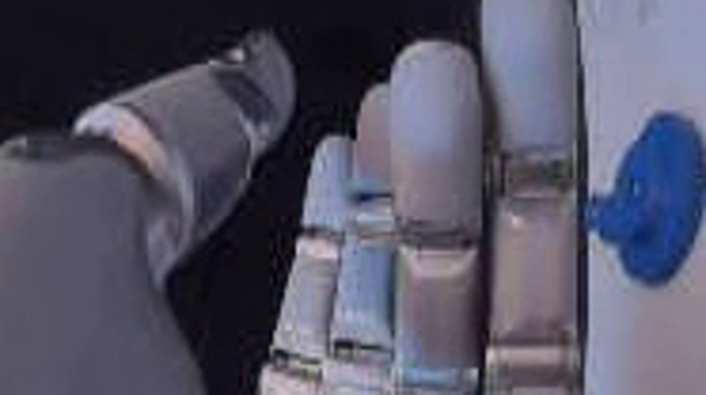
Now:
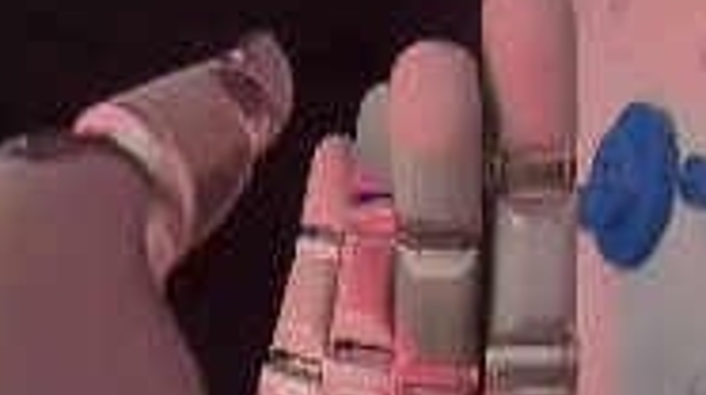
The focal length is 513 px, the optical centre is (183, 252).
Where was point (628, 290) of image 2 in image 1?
[651, 307]
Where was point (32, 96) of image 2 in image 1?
[38, 94]
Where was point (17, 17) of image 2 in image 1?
[29, 13]
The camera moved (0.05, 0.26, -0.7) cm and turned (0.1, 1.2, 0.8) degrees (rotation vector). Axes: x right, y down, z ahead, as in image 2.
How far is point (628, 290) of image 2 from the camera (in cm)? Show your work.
Match in image 1: (651, 307)
Lens distortion: too large to triangulate
Depth by eye ≈ 18.2 cm
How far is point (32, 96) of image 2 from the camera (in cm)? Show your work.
Match in image 1: (38, 94)
Lens distortion: too large to triangulate
Depth by eye ≈ 91.6 cm
